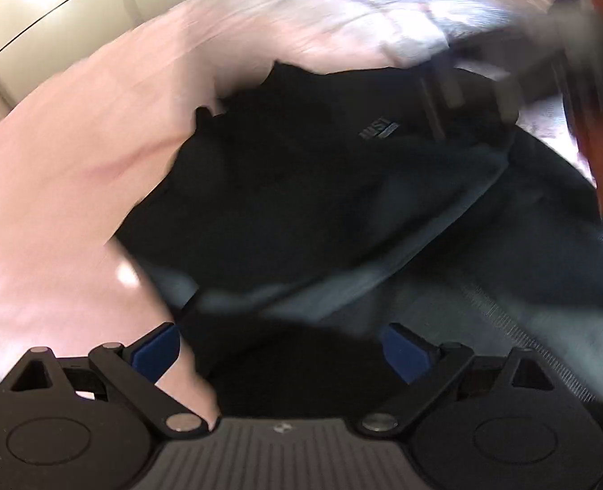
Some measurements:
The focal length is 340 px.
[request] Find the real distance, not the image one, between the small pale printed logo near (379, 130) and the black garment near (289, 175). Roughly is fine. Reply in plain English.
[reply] Measured in 3D, the distance from the small pale printed logo near (379, 130) to the black garment near (289, 175) is 125 mm.
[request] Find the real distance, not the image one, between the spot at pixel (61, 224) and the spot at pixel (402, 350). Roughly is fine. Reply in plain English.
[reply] Measured in 3D, the distance from the spot at pixel (61, 224) to the spot at pixel (402, 350) is 498 mm.
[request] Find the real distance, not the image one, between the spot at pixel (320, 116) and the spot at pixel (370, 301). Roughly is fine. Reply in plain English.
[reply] Measured in 3D, the distance from the spot at pixel (320, 116) to the spot at pixel (370, 301) is 258 mm.
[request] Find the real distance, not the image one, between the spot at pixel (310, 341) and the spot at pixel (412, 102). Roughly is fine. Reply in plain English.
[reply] Measured in 3D, the distance from the spot at pixel (310, 341) to the spot at pixel (412, 102) is 331 mm.
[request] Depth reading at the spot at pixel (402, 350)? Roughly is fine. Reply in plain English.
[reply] From where the picture was taken, the spot at pixel (402, 350) is about 125 mm away.
